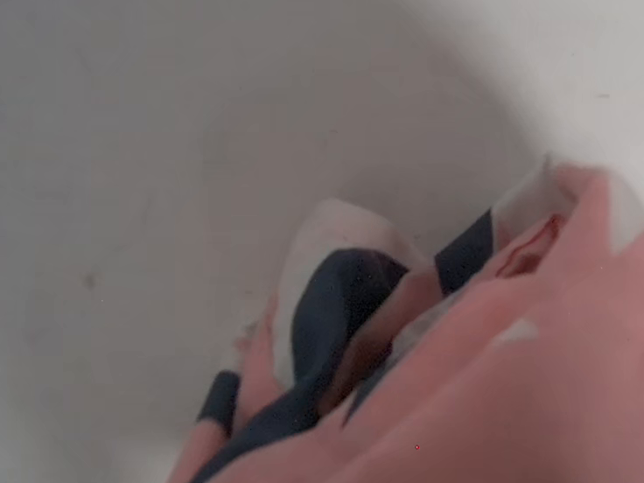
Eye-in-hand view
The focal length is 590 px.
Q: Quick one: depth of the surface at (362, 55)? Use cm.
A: 12 cm
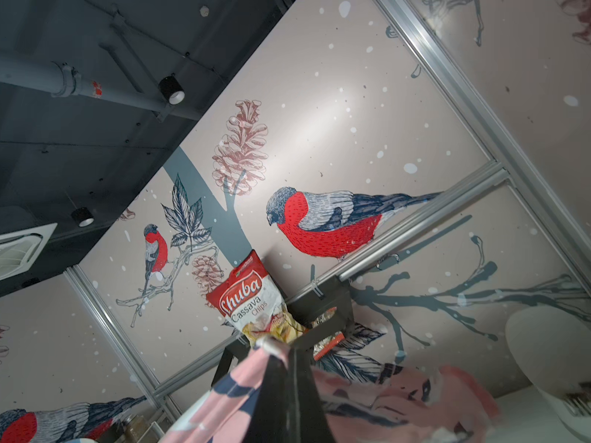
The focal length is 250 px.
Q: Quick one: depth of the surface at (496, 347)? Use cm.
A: 58 cm
